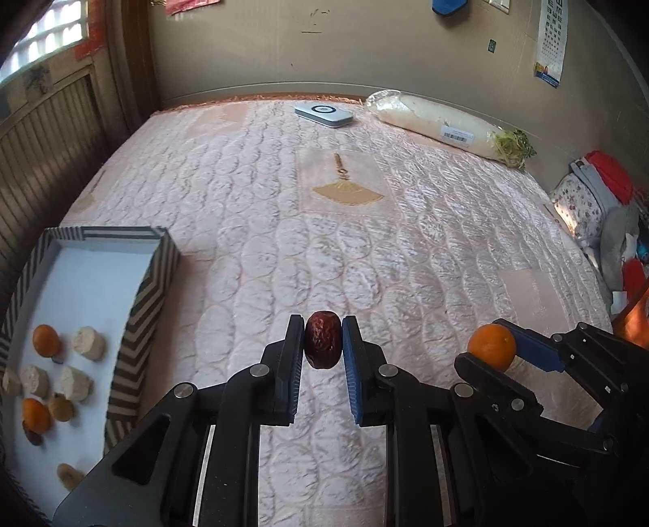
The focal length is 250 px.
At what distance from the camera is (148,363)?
14.1 cm

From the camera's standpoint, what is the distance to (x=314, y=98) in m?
0.454

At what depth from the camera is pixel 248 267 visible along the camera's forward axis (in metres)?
0.198

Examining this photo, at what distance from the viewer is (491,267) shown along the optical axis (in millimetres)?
217

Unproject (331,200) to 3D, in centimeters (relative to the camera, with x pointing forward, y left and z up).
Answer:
(25.4, -1.1, 6.8)

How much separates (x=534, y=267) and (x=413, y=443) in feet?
0.959

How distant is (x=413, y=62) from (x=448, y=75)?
0.423 ft

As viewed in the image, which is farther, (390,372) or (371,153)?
(371,153)

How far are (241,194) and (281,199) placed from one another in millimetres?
44

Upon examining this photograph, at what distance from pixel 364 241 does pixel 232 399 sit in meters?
0.183

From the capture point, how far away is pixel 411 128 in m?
0.369

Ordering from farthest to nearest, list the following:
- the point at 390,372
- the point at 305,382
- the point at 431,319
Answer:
the point at 431,319 > the point at 305,382 > the point at 390,372

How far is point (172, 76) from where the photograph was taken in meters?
0.478

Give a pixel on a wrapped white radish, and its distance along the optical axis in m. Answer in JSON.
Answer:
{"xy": [438, 125], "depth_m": 0.337}

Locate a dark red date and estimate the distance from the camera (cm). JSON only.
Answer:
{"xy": [322, 345], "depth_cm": 11.3}

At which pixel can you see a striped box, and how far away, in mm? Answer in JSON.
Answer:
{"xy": [140, 307], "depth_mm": 136}

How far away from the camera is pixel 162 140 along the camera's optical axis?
334 mm

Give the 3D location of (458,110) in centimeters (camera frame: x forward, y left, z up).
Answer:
(32.8, -24.2, 27.1)

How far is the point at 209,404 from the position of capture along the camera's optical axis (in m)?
0.066

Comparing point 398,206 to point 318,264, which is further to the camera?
point 398,206
